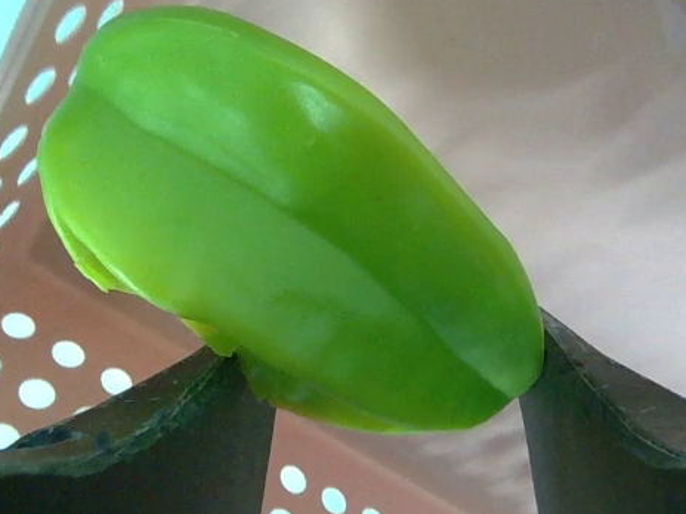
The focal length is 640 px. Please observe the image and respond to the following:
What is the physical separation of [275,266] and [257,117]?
0.069 feet

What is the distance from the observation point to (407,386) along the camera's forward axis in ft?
0.33

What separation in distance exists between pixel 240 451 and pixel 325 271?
3.6cm

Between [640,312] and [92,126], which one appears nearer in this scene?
[92,126]

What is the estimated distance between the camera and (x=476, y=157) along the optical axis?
6.48 inches

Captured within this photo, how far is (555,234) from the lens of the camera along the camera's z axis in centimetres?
17.3

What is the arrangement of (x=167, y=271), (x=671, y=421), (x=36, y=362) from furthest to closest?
(x=36, y=362)
(x=167, y=271)
(x=671, y=421)

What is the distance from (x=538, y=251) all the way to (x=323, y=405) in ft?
0.31

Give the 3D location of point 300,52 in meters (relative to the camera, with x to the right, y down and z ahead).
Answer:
(-0.006, -0.029, 0.091)

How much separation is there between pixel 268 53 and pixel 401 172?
0.02 m

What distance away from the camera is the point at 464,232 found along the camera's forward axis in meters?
0.09

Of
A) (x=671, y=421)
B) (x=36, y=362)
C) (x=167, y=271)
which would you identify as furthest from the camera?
(x=36, y=362)

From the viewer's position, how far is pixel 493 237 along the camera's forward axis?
99 mm

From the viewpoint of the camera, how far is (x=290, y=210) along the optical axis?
0.09 meters

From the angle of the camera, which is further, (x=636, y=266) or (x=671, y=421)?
(x=636, y=266)

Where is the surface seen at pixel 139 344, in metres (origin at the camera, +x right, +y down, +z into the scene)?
(-0.060, 0.026, 0.196)

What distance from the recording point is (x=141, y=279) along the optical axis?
9.7 centimetres

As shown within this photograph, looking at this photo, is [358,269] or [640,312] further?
[640,312]

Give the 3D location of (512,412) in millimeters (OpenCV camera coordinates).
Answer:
(55, 50, 203)

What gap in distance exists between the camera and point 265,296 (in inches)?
3.74

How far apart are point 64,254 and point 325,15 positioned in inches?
3.97

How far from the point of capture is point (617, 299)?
0.592 feet

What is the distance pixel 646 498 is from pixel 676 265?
12.7 centimetres
